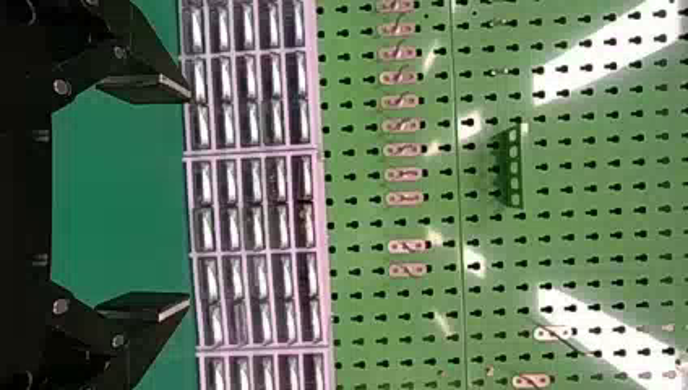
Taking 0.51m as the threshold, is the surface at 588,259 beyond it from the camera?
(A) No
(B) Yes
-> (B)
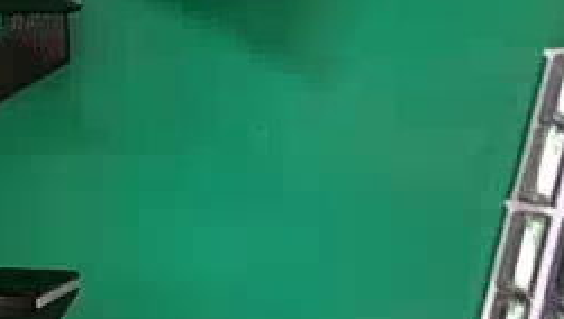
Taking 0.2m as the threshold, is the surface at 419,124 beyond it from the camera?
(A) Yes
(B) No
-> (A)
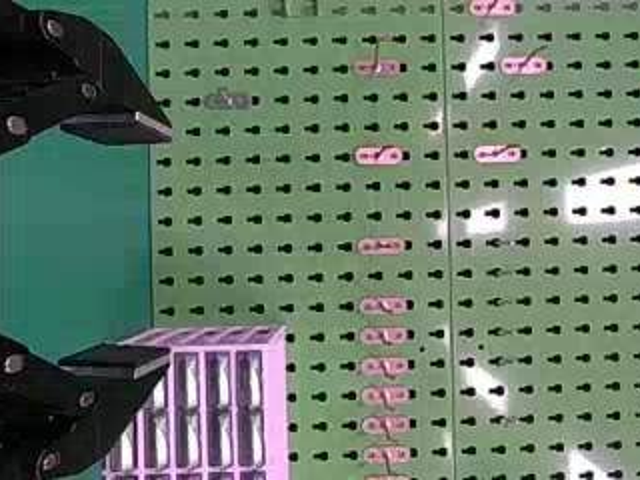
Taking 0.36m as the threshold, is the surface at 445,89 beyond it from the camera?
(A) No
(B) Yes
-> (B)
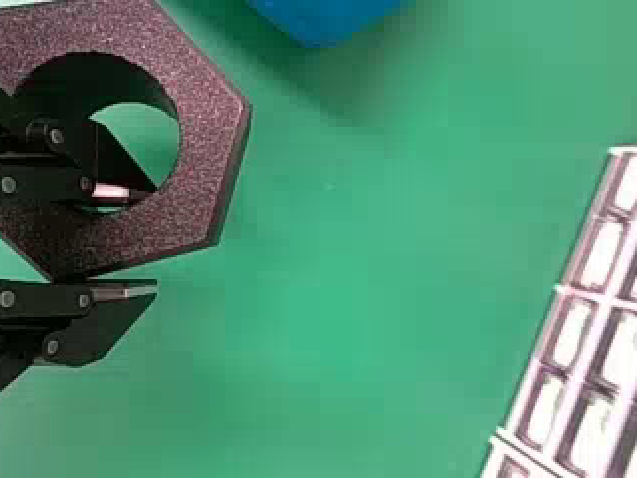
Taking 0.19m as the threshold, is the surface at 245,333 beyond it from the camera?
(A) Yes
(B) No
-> (A)
